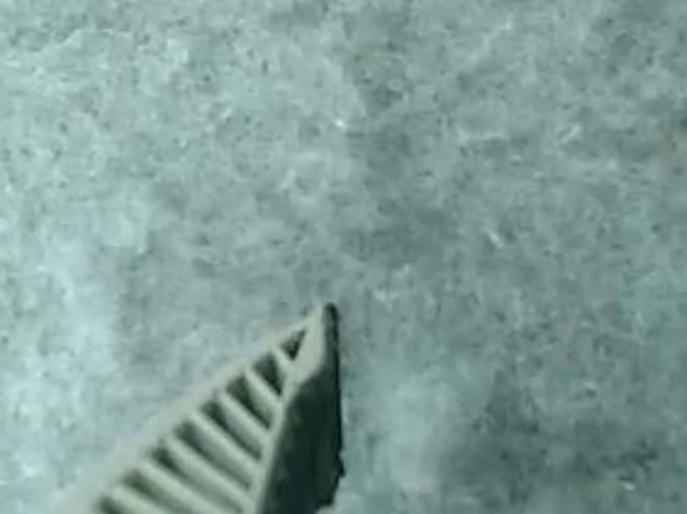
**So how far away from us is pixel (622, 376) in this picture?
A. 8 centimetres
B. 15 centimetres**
B.

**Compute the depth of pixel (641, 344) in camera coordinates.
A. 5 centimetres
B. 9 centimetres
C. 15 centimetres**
C.

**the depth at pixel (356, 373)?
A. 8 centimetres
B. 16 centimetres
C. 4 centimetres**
B.

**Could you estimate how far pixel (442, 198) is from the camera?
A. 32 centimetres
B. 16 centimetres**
B.

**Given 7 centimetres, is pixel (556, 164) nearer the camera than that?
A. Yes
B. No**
B.

